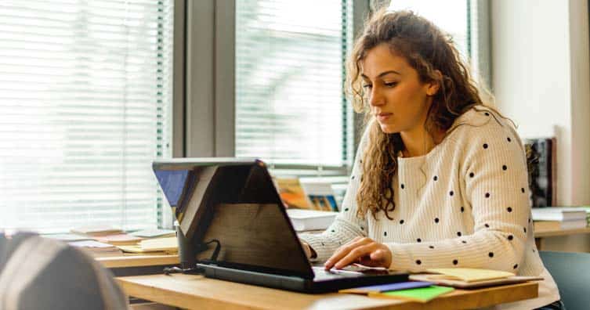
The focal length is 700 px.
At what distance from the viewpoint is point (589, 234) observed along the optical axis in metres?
3.15

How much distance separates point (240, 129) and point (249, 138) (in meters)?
0.05

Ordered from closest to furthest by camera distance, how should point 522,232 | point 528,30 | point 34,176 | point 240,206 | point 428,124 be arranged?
point 240,206 < point 522,232 < point 428,124 < point 34,176 < point 528,30

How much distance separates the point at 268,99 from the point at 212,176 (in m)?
1.45

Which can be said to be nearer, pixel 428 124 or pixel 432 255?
pixel 432 255

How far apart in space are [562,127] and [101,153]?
6.50ft

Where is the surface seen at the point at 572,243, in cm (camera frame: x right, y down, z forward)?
(123, 39, 311)

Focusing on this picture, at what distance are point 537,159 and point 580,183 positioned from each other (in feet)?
0.78

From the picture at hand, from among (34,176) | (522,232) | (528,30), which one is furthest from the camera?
(528,30)

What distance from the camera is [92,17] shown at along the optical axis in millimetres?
2305

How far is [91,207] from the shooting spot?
2.29 metres

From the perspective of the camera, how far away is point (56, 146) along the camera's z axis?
7.30ft

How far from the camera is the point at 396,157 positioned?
1915 millimetres

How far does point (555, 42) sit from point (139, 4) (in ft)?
6.06

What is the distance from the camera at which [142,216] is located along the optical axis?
2.40 m

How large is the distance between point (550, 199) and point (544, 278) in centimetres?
154

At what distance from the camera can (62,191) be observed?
223 centimetres

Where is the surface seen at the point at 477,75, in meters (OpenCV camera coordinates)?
(0.58, -0.25, 2.23)

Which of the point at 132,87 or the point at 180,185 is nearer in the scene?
the point at 180,185

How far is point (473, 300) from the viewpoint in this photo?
1.15 m

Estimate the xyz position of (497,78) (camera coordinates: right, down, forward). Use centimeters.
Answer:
(99, -37, 343)

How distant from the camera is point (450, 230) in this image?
5.61 feet

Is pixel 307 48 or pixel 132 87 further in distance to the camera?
pixel 307 48
